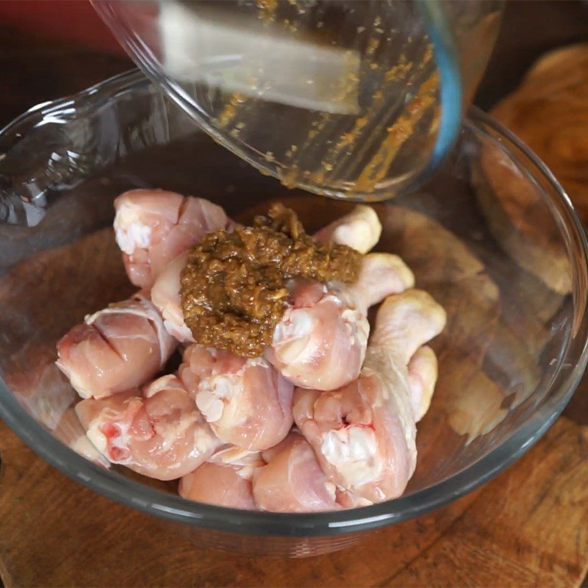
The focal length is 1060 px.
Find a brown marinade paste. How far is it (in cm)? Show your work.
Pixel: (255, 278)
Edge pixels: (184, 320), (343, 245)
Size in pixels = sqrt((343 - 184)^2 + (320 - 245)^2) = 176 px
Real size: about 9.0 cm
Distance from the camera = focal length * real size / size in pixels = 1060 * 9.0 / 176 = 54.2 cm
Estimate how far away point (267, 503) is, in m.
0.54
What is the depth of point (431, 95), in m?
0.48
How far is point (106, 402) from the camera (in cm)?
55.2
